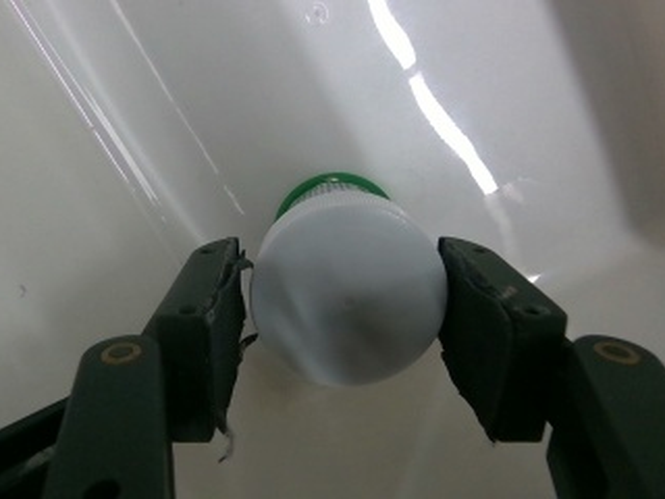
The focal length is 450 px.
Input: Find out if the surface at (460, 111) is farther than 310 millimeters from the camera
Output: no
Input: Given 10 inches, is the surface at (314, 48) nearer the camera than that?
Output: yes
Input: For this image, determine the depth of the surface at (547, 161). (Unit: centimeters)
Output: about 13.9 centimeters
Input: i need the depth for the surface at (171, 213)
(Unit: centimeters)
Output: about 14.0 centimeters
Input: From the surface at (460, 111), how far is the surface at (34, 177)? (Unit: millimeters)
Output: about 129 millimeters
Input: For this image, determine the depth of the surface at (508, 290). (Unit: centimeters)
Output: about 7.8 centimeters
